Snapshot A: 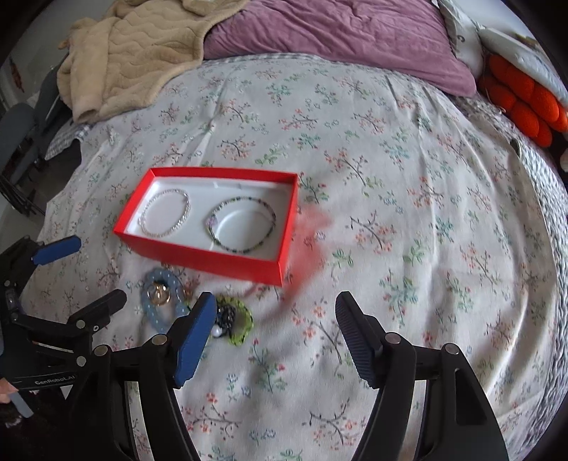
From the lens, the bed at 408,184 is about 24 cm away.
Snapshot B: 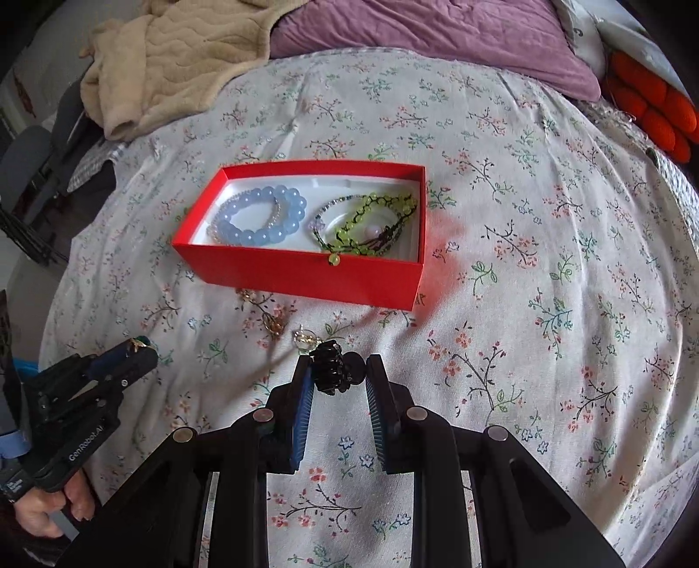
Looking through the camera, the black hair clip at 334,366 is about 12 cm away.
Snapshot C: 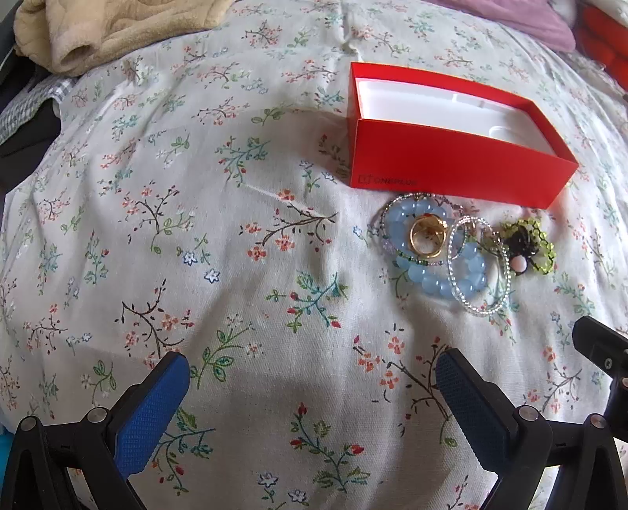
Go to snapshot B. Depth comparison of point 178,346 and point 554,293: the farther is point 178,346.
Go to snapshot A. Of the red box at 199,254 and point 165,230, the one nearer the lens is the red box at 199,254.
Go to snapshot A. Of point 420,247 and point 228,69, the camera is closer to point 420,247.
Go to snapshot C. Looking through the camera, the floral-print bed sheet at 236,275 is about 17 cm away.
